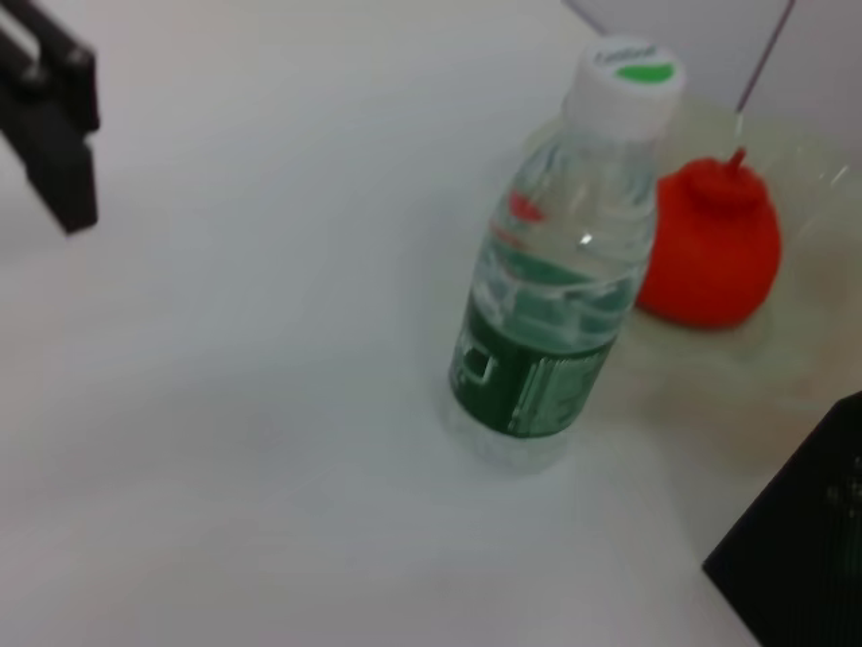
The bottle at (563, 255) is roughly 2.2in across.
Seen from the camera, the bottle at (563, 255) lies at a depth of 10.6in.
